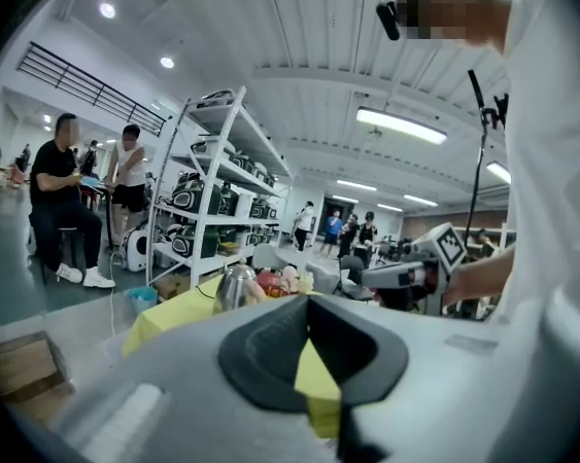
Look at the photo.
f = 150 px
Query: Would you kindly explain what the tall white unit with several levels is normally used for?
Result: It is a shelving rack, normally used for storing things.
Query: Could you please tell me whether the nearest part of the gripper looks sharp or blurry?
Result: Rather blurry
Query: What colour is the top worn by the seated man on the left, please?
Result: Black
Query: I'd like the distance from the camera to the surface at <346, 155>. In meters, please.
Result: Approximately 3.03 m
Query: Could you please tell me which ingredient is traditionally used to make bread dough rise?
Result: Yeast
